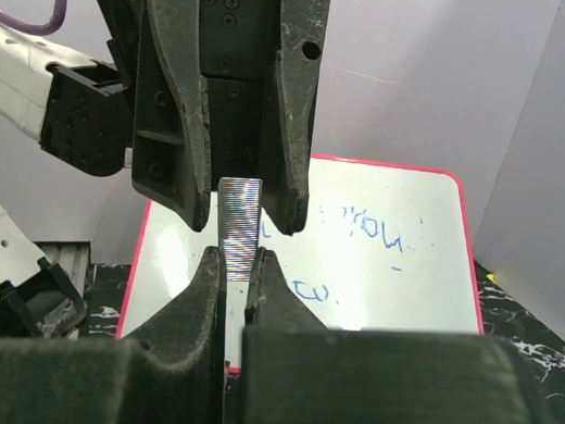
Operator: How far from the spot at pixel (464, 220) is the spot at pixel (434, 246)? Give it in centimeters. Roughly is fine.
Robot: Just about 6 cm.
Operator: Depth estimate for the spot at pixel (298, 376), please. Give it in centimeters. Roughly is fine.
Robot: Maybe 3 cm.
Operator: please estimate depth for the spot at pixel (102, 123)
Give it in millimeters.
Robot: About 287 mm from the camera.
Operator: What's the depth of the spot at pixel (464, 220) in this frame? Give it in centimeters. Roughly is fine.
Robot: 63 cm.
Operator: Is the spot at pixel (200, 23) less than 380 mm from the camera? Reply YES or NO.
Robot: YES
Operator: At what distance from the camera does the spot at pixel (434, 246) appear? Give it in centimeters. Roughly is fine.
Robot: Somewhere near 61 cm.
